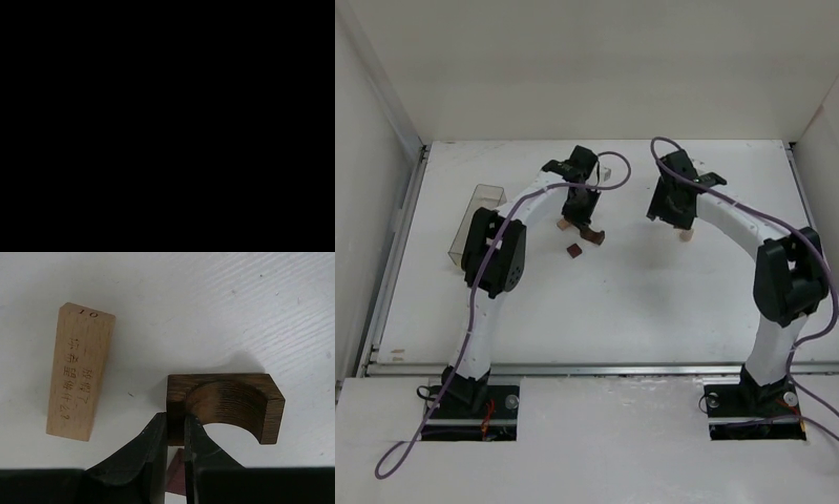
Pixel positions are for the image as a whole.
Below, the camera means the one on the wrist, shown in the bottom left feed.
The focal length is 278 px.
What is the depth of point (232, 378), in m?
0.16
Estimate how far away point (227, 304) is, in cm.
14.3
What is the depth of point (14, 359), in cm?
14.8
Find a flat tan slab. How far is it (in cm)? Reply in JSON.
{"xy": [80, 381], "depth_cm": 14.3}
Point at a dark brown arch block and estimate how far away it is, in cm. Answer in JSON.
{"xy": [230, 408], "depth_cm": 16.0}
